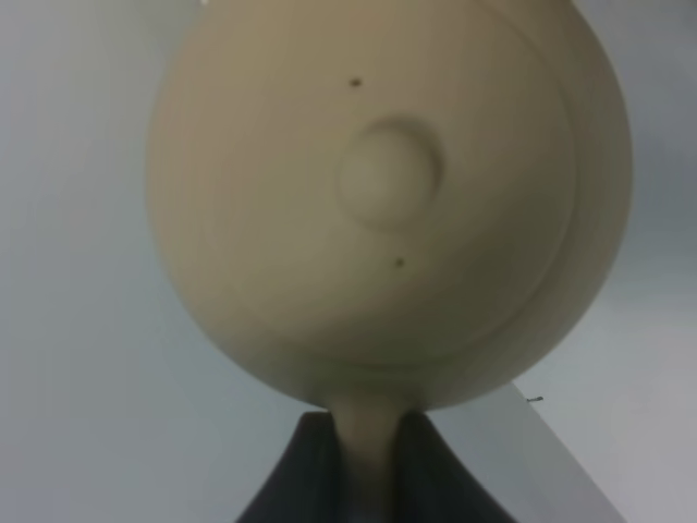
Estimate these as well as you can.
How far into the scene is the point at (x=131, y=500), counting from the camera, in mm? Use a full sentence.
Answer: Measured from the camera, the point at (x=131, y=500) is 258 mm away.
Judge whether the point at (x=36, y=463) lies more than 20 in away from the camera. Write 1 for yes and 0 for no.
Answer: 0
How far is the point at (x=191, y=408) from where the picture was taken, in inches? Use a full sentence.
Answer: Along the camera's viewing axis, the point at (x=191, y=408) is 9.9 in out.
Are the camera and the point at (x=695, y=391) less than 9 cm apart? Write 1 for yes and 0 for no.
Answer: 0
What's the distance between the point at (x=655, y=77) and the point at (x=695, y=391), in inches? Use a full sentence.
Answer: The actual distance between the point at (x=655, y=77) and the point at (x=695, y=391) is close to 3.8 in.
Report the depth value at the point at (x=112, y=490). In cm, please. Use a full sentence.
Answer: Measured from the camera, the point at (x=112, y=490) is 25.7 cm away.
